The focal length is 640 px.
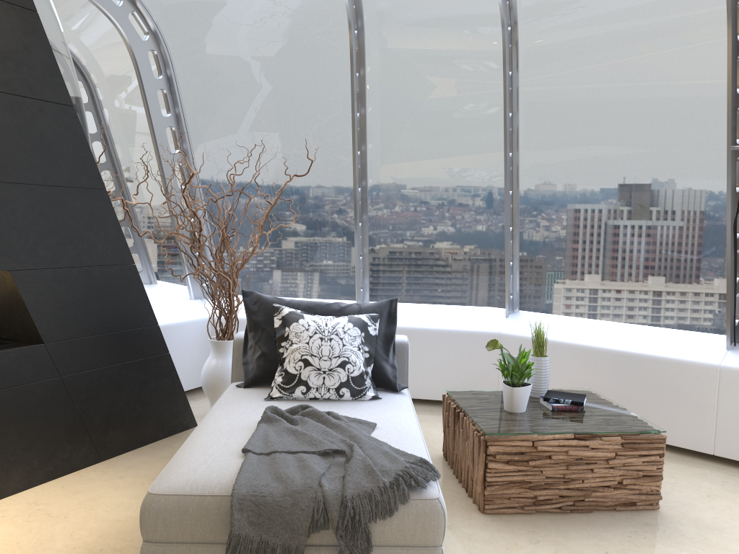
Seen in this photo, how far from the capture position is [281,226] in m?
5.55

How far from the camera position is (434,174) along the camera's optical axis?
5170 mm

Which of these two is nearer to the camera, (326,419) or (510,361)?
(326,419)

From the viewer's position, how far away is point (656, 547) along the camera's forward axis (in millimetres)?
2929

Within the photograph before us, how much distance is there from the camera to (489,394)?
3.92m

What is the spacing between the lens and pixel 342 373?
357cm

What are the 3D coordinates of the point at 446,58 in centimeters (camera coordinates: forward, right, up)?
(483, 58, 165)

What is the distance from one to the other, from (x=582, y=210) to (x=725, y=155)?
3.38ft

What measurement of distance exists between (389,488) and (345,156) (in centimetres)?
334

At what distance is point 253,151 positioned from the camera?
5.34 metres

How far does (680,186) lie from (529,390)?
187cm

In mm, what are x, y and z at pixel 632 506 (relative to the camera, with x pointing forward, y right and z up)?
(3311, 1361, -1185)

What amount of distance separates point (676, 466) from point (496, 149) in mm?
2581

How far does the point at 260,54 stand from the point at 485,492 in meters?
3.66

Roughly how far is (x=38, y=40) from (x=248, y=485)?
2492mm

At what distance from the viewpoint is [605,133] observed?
4.49 m

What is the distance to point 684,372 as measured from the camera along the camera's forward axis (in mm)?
4113

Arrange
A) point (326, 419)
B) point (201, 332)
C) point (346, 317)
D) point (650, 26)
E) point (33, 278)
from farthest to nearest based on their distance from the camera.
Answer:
point (201, 332) → point (650, 26) → point (346, 317) → point (33, 278) → point (326, 419)

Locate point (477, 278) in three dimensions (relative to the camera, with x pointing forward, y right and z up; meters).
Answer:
(5.44, 0.92, -0.02)

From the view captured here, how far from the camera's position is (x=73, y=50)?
4.47 meters

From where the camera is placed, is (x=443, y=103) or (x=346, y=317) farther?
(x=443, y=103)

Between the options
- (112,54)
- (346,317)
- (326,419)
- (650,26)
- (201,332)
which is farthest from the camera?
(201,332)

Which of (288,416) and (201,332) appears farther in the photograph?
(201,332)
